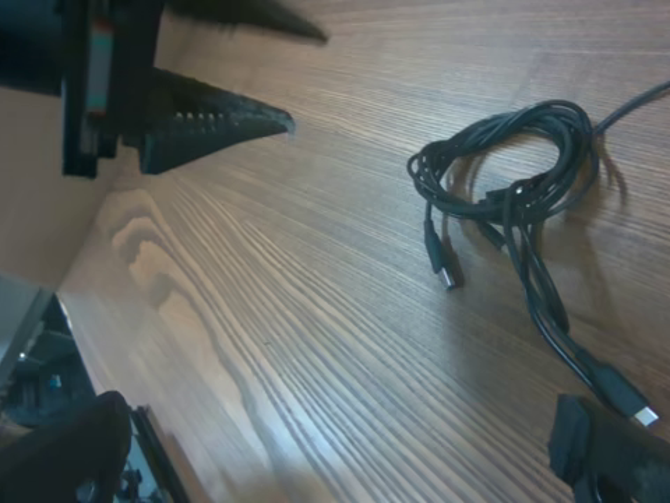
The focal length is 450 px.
Q1. Please say distance from gripper finger tip until the small plug at pixel (440, 260).
A1. 23 centimeters

